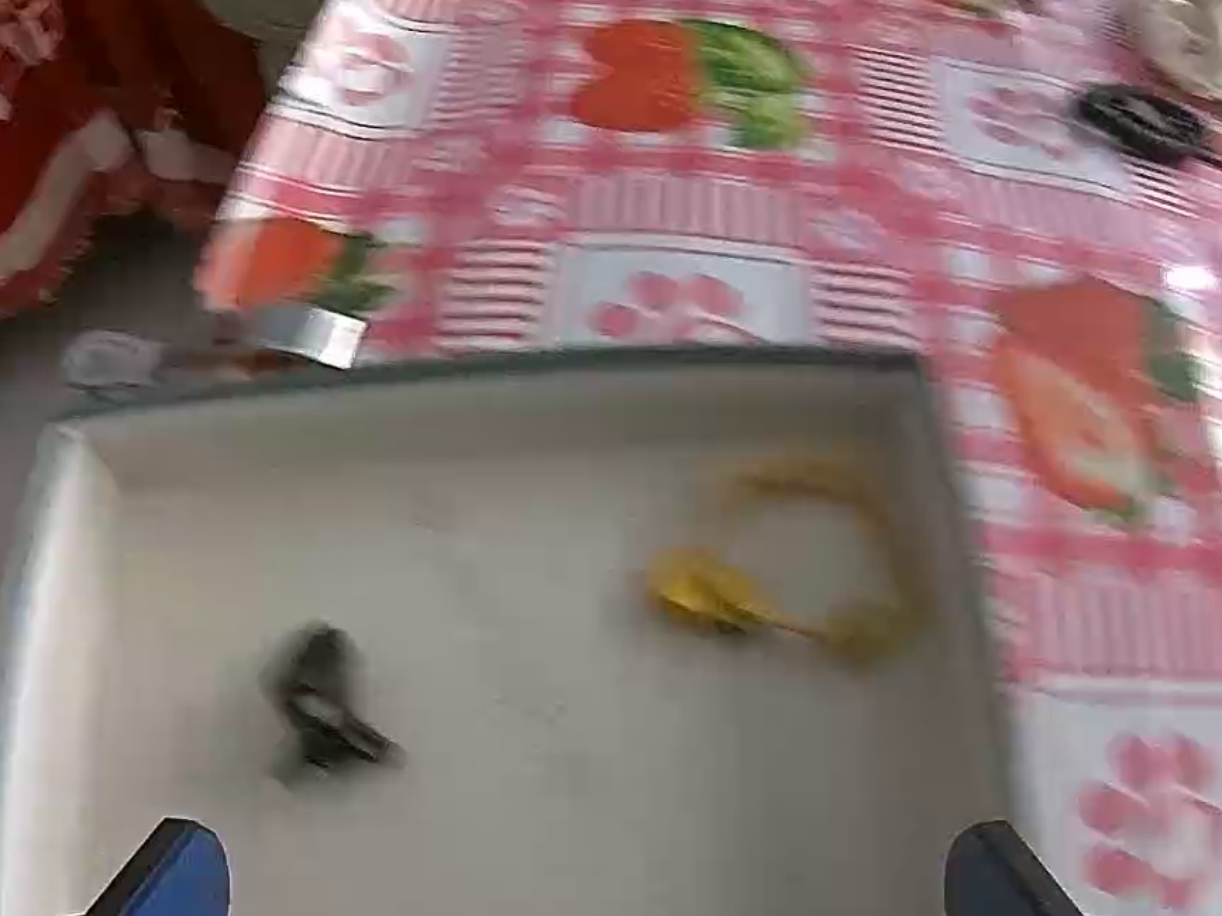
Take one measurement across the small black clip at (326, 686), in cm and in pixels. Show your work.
Physical span ~ 3.1 cm
Endpoints: (315, 625), (341, 765)
Span in the image = sqrt((341 - 315)**2 + (765 - 625)**2) = 142 px
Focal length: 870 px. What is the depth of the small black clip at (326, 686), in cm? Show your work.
Distance from the camera = focal length * physical span / span in the image = 870 * 3.1 / 142 = 19.0 cm
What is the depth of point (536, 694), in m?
0.186
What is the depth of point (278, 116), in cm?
25.5
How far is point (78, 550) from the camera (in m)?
0.189
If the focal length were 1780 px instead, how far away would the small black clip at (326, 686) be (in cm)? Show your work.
Distance from the camera = focal length * physical span / span in the image = 1780 * 3.1 / 142 = 38.9 cm
